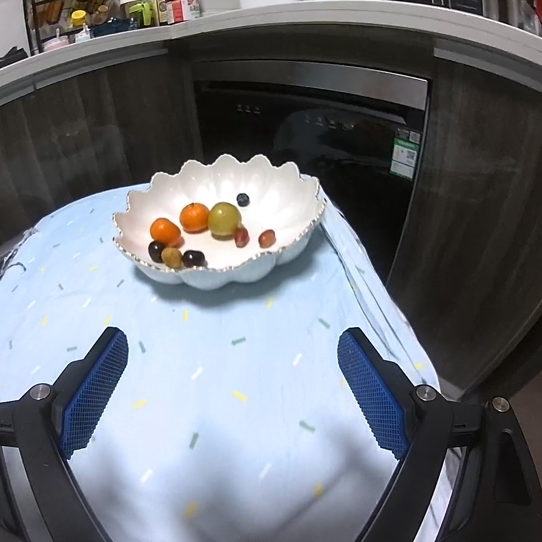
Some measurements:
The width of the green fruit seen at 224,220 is 4.4 centimeters.
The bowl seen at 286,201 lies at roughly 43.7 centimeters from the camera.
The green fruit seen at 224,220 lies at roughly 39.6 centimeters from the camera.
